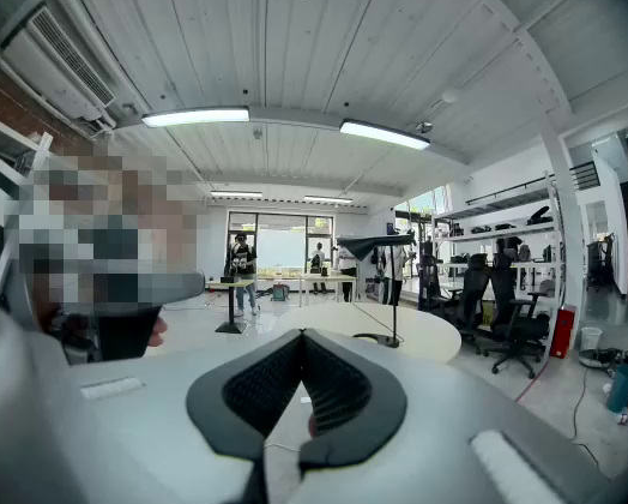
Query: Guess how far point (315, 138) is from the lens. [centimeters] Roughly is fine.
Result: 207 centimeters
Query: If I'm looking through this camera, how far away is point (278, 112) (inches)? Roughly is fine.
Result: 59 inches
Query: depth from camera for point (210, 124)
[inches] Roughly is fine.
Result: 65 inches
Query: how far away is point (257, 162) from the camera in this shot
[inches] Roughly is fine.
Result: 104 inches
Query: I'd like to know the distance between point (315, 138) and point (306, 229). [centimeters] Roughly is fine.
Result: 238 centimeters
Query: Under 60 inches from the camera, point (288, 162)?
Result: no
